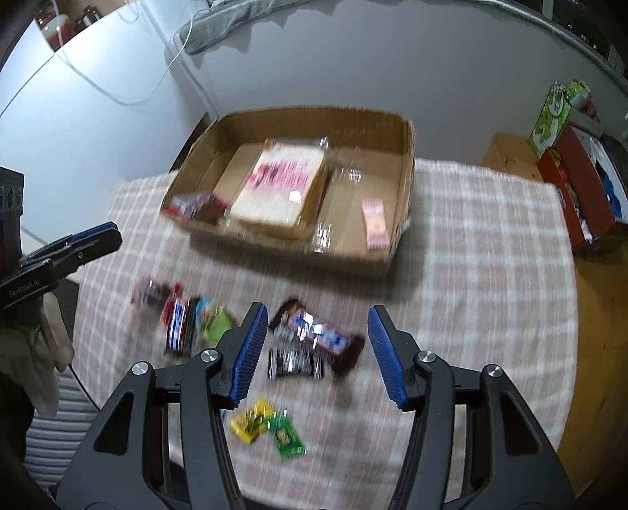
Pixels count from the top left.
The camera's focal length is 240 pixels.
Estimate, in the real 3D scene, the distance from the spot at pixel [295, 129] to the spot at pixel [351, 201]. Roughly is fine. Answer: About 124 millimeters.
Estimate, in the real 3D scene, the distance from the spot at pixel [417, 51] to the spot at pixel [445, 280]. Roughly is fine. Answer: About 568 millimeters.
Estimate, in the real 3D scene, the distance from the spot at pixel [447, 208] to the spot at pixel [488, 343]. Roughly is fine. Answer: About 147 millimeters.
